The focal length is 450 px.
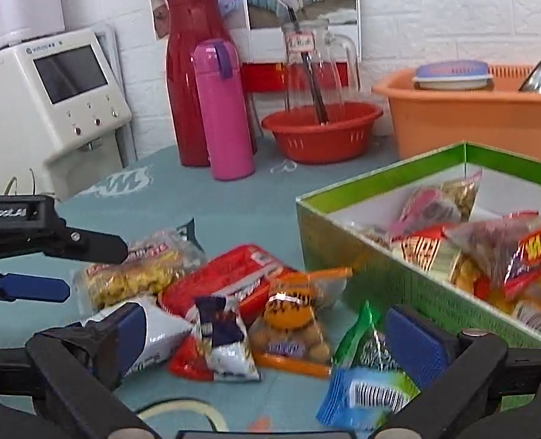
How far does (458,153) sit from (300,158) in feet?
0.88

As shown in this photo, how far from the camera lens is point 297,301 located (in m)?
0.28

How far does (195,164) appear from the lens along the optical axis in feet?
2.42

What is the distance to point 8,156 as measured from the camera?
781 millimetres

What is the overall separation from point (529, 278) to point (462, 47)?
0.54 meters

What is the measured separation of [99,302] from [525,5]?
2.285 feet

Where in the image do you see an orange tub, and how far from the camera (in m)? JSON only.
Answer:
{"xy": [502, 125], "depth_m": 0.428}

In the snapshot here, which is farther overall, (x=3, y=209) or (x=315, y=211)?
(x=315, y=211)

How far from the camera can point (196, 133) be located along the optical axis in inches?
28.08

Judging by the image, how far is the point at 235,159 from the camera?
0.64m

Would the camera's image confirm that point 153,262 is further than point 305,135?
No

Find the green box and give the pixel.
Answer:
[410,296]

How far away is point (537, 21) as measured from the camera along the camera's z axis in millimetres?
565

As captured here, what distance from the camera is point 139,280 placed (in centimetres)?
36.5

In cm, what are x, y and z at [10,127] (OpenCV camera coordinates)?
(-49.4, -17.0, 74.8)

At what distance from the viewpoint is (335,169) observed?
619 millimetres

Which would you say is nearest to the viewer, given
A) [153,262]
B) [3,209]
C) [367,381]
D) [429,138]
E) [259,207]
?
[3,209]

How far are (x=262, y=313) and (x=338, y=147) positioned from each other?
1.279 feet

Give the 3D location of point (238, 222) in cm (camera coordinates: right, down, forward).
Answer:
(-3.5, 0.4, 50.6)
